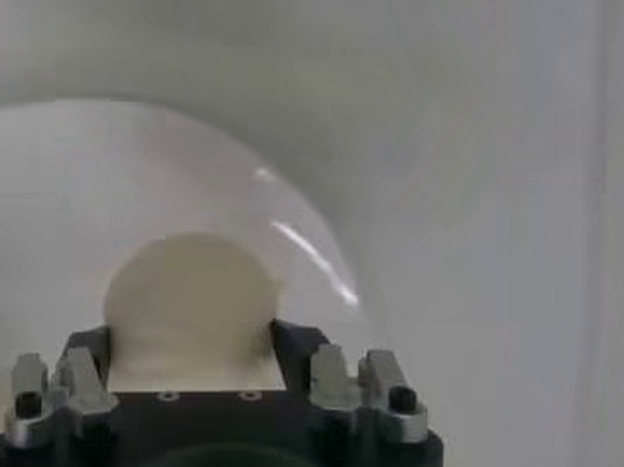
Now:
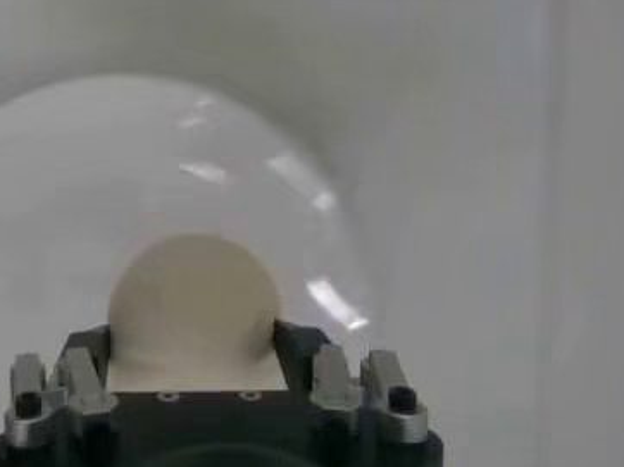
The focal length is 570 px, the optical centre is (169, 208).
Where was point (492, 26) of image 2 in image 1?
[531, 39]
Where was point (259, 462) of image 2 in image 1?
on the gripper
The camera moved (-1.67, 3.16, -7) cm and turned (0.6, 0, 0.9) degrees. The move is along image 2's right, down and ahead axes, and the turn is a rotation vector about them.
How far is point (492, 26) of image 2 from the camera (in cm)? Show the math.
In image 1: (531, 39)
Lens distortion: small
Corrected for the turn = (531, 39) rotated by (-0.6, 0, -0.9) degrees = (527, 40)
Shift in x = 527 - 492 = 35 px
Pixels from centre = 527 - 169 = 358 px
Depth = (focal length * move right - pixels from centre * move ahead) / shift = (570 * (-1.67) - 358 * (-7)) / 35 = (-951.9 - (-2506)) / 35 = 1554.1 / 35 = 44.4 cm
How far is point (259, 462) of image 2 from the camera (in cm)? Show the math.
In image 1: it moves with the camera, so can't triangulate
Depth by eye ~ 13.1 cm
